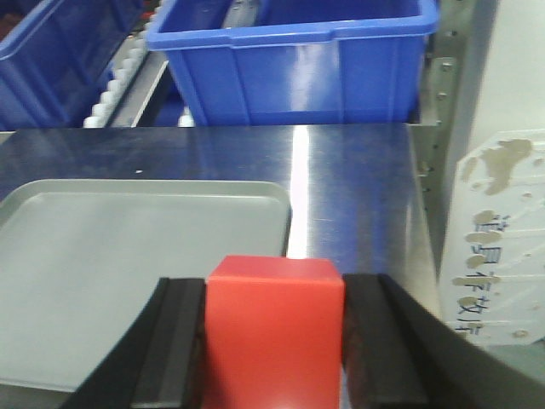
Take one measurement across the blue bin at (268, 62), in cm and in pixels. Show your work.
Real size ≈ 31.0 cm
Edges: (169, 62), (421, 62)
Apparent size = 421 - 169 = 252 px
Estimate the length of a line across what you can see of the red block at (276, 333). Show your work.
Real size ≈ 3.2 cm
Edges: (205, 331), (341, 335)
Apparent size = √((341 - 205)² + (335 - 331)²) = 136 px
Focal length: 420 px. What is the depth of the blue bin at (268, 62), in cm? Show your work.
Depth = focal length × real size / apparent size = 420 × 31.0 / 252 = 51.7 cm
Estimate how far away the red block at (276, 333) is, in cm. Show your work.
Depth = focal length × real size / apparent size = 420 × 3.2 / 136 = 9.9 cm
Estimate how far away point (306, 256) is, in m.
0.408
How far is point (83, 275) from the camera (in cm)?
43.0
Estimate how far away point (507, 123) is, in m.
0.767
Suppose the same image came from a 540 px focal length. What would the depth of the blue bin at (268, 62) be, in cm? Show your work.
Depth = focal length × real size / apparent size = 540 × 31.0 / 252 = 66.4 cm
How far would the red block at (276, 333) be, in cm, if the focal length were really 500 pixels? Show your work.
Depth = focal length × real size / apparent size = 500 × 3.2 / 136 = 11.8 cm
